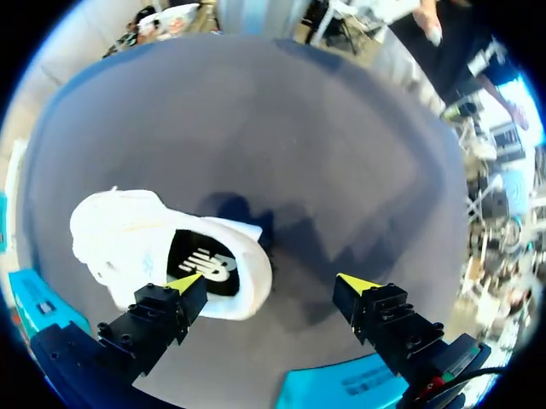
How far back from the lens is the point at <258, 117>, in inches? 9.3
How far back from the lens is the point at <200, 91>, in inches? 8.9
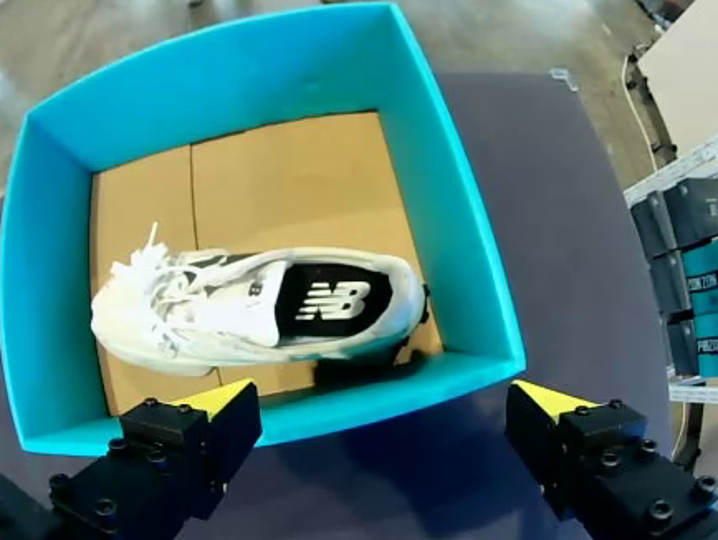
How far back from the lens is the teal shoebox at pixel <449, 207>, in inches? 9.1
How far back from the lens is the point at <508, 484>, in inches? 11.5
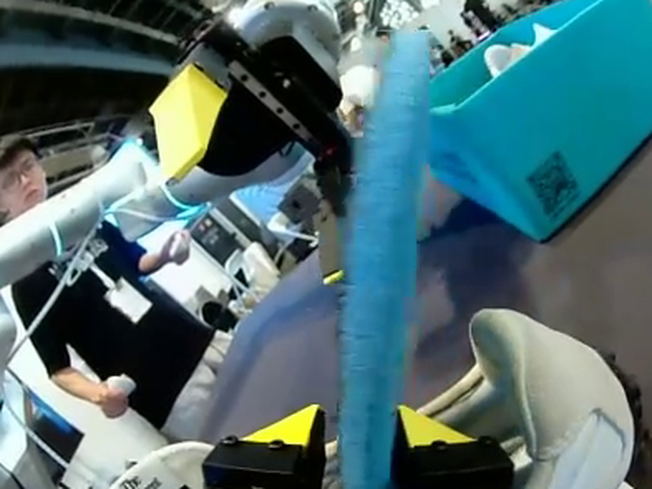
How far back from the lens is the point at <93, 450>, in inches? 73.3
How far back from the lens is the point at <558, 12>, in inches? 12.6
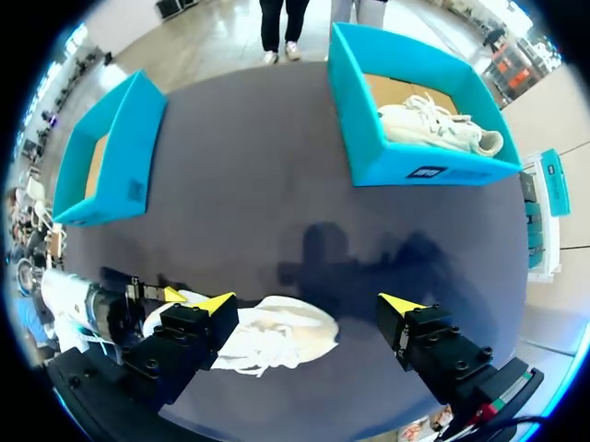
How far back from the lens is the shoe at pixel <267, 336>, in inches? 8.2
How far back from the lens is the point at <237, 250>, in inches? 11.7
